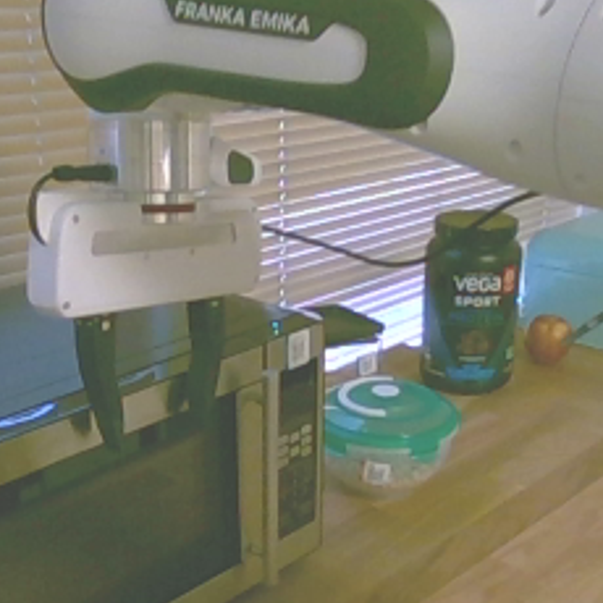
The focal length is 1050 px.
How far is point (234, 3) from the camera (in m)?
0.508
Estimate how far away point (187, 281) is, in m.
0.753
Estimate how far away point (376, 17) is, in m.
0.470
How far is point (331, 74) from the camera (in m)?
0.490
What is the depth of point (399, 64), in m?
0.469
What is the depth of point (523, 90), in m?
0.464
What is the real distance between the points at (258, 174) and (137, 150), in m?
0.113
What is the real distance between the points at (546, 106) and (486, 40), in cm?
3.9
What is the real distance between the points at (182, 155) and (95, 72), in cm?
13.3
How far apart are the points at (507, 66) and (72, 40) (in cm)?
23.8
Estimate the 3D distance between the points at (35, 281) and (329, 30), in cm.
27.8
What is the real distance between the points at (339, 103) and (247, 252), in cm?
30.7
